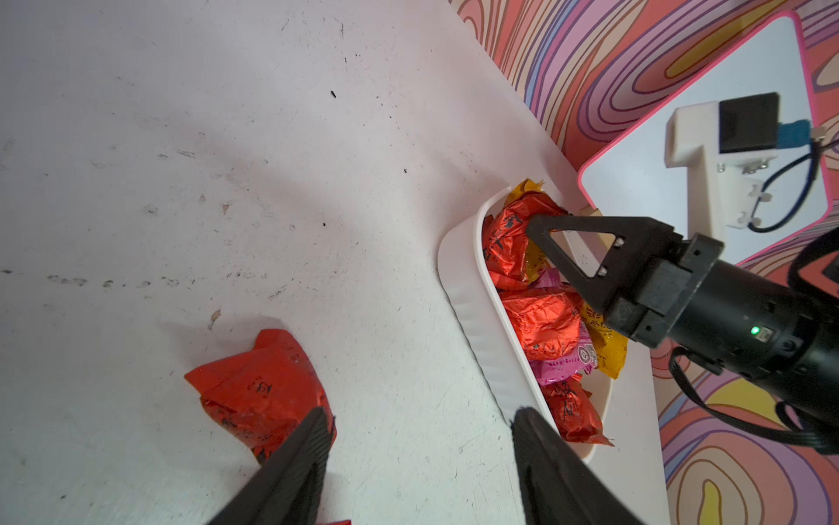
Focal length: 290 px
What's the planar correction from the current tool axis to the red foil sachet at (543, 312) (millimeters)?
112 millimeters right; 74 millimeters down

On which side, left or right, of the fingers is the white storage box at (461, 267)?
right

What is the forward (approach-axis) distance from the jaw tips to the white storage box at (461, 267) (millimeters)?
about 167 millimeters

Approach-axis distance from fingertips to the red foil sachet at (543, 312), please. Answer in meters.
about 0.156 meters

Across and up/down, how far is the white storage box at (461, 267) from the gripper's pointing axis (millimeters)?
36 millimeters right; 36 millimeters down

